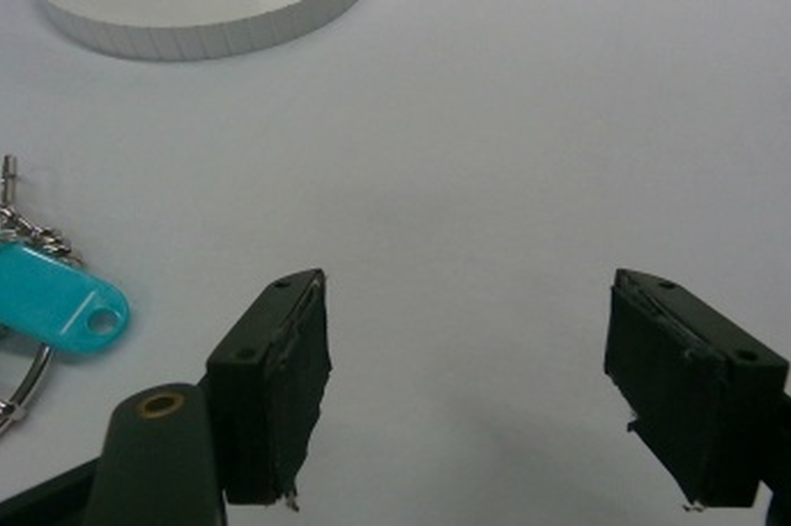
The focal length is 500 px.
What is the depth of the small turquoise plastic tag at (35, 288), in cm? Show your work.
Physical size ≈ 2.2 cm
Edges: (18, 329), (49, 255)
Size in pixels = √((49 - 18)² + (329 - 255)²) = 80 px
Depth = focal length · physical size / size in pixels = 500 · 2.2 / 80 = 13.8 cm
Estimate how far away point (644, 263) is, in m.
0.167
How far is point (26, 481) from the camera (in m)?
0.126
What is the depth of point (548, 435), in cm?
13.6
